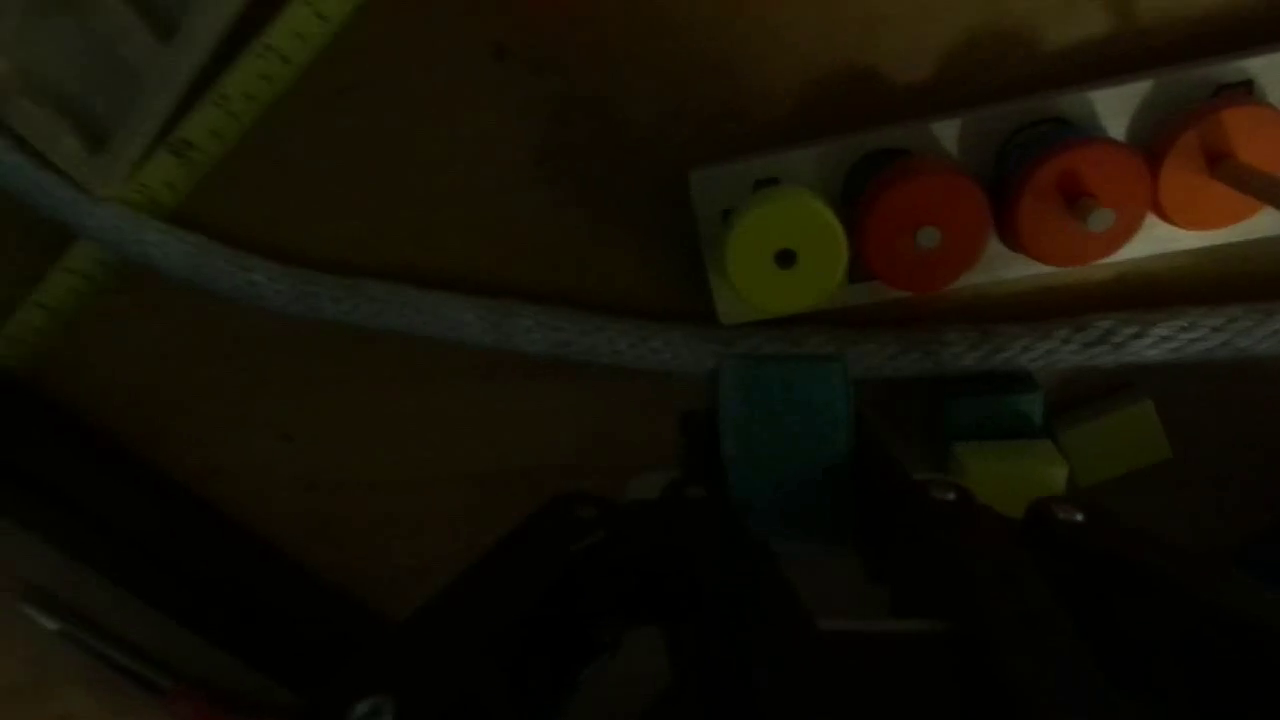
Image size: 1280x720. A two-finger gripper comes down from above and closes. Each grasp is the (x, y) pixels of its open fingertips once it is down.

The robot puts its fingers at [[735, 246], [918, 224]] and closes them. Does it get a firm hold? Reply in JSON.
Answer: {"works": false, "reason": "too_narrow"}

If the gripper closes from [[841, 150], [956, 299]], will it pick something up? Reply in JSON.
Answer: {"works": true}

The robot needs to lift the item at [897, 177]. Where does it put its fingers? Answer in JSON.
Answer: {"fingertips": [[838, 143], [854, 312]]}

